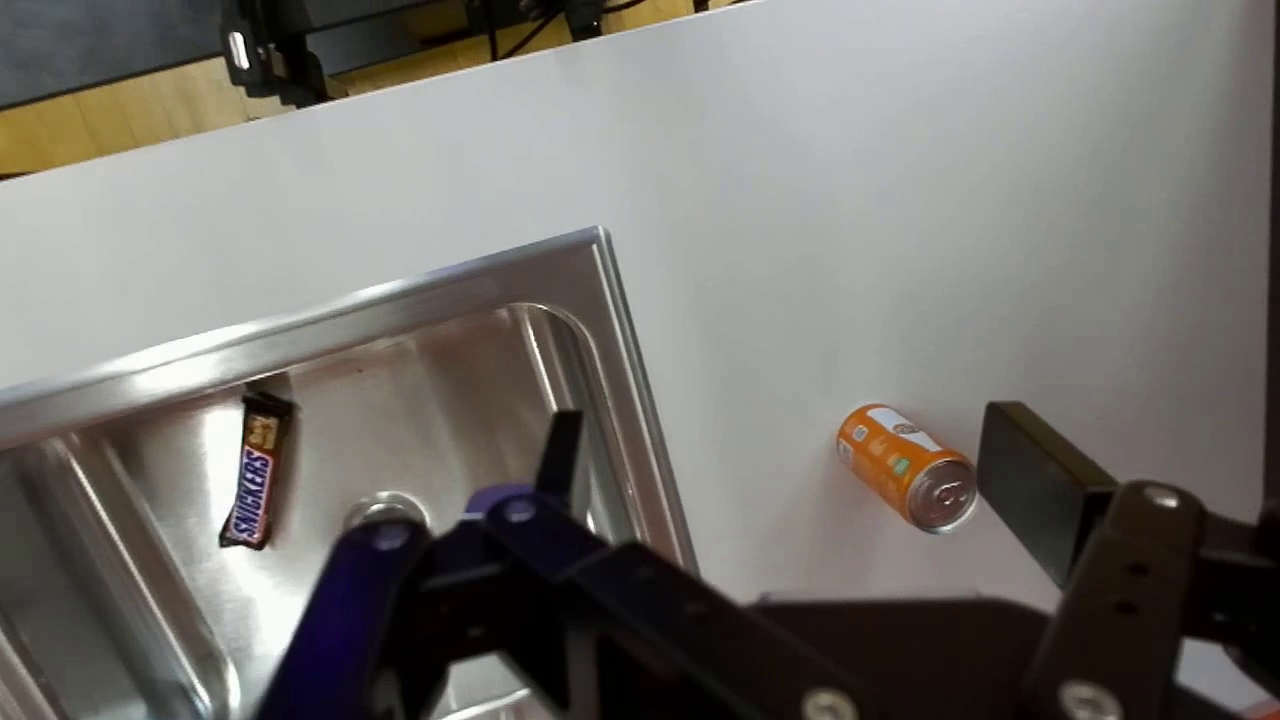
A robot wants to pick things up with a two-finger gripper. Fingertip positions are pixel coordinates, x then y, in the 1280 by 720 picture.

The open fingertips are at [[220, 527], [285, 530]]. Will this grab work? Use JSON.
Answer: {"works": false, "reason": "off_balance"}

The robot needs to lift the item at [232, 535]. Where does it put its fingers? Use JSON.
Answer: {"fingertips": [[229, 465], [294, 474]]}

